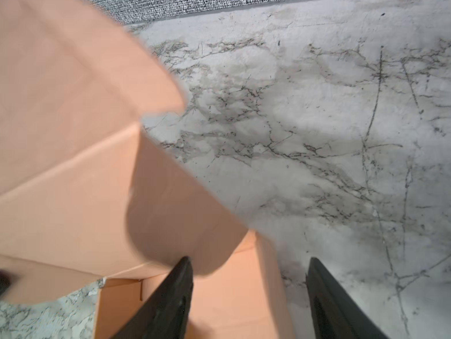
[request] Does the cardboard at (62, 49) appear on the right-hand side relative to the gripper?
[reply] nope
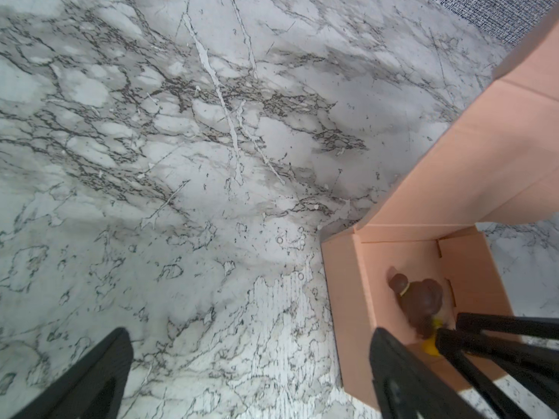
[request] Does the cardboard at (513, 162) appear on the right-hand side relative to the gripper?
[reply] yep
